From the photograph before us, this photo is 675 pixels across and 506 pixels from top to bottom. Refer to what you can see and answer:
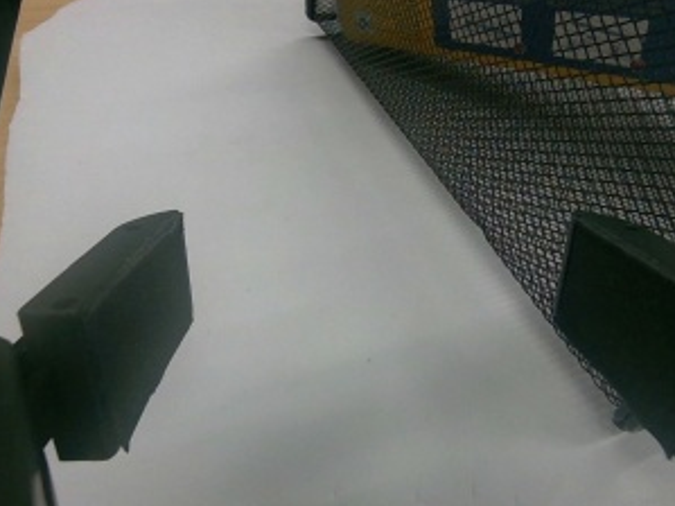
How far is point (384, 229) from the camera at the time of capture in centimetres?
21.7

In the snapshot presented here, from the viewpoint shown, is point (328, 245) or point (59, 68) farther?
point (59, 68)

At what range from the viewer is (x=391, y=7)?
0.939 feet

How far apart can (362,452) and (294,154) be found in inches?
6.08

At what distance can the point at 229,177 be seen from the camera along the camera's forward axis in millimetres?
237

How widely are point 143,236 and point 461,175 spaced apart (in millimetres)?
180

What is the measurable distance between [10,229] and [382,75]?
8.31 inches

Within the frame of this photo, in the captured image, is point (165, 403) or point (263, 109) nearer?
point (165, 403)

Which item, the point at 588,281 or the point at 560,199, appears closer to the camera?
the point at 588,281

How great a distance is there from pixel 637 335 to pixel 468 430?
84 millimetres

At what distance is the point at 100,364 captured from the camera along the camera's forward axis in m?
0.071

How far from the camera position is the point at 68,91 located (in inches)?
11.13

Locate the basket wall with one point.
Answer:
[567,152]

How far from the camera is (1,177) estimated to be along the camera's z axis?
236mm

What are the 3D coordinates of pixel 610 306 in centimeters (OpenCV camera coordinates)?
(4.9, 1.0, 8.8)

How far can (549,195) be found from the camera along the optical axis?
0.733 ft

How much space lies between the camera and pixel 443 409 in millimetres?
159

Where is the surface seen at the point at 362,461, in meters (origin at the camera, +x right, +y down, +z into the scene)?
(0.007, 0.063, 0.147)
